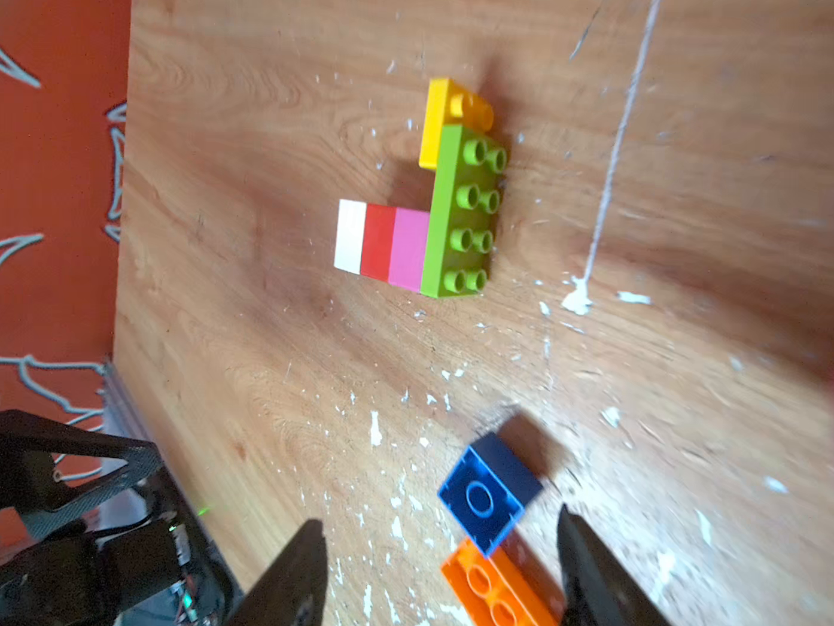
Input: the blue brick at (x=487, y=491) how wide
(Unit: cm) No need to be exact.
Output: 4 cm
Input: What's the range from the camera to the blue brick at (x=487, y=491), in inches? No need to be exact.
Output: 7 in
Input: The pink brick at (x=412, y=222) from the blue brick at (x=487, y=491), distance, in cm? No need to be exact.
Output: 11 cm
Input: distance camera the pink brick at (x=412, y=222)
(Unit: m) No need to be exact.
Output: 0.17 m
